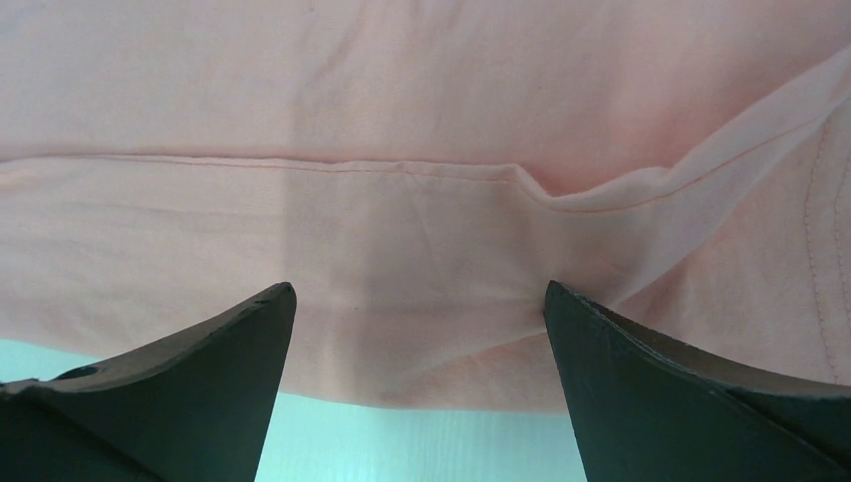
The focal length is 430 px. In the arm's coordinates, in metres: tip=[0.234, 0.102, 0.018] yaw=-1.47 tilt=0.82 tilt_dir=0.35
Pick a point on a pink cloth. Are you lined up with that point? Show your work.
Pink cloth: at (414, 156)
Spot straight below the gripper: (428, 286)
Offset right in the image ≈ -0.005 m
Offset up in the image ≈ 0.048 m
Image right, in the arm's axes = (cos(yaw), sin(yaw)) = (cos(-1.47), sin(-1.47)) = (0.101, -0.995)
Image up, in the arm's axes = (-sin(yaw), cos(yaw)) = (0.995, 0.101)
Move = offset right × image right + offset up × image up = -0.005 × (0.101, -0.995) + 0.048 × (0.995, 0.101) = (0.047, 0.010) m
Goal = tip + move = (0.234, 0.102) + (0.047, 0.010) = (0.281, 0.112) m
Distance to move = √(0.047² + 0.010²) = 0.048 m
Lined up (within 0.02 m)? 0.048 ≥ 0.02, so no
